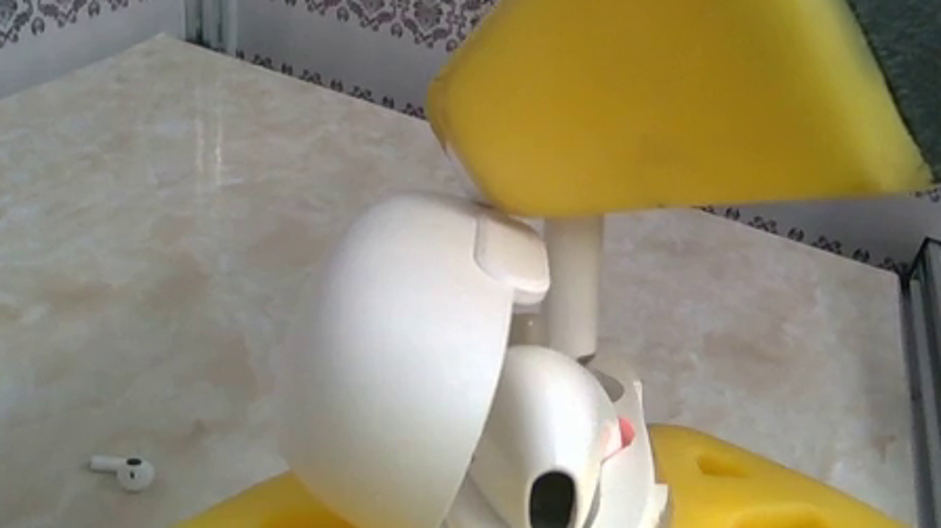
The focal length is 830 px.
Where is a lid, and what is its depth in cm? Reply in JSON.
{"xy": [396, 339], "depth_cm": 6.0}
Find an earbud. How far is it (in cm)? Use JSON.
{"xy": [135, 472], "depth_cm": 37.0}
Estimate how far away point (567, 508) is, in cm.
6.3
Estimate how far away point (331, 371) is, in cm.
6.1
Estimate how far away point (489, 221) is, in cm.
7.6
